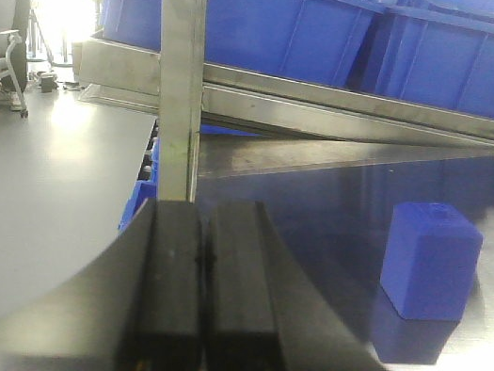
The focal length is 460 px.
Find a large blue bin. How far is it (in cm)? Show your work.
Pixel: (431, 57)
Edge pixels: (431, 104), (449, 15)
Apparent span = sqrt((449 - 431)**2 + (104 - 15)**2) = 91 px
Actual span ~ 14.4 cm
Depth = focal length * actual span / apparent span = 460 * 14.4 / 91 = 72.8 cm
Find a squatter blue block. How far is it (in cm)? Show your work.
Pixel: (433, 246)
Edge pixels: (419, 318), (442, 205)
Apparent span = sqrt((442 - 419)**2 + (318 - 205)**2) = 115 px
Actual span ~ 8.0 cm
Depth = focal length * actual span / apparent span = 460 * 8.0 / 115 = 32.0 cm
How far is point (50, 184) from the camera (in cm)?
200.4
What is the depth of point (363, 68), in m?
0.827
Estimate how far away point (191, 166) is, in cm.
61.0
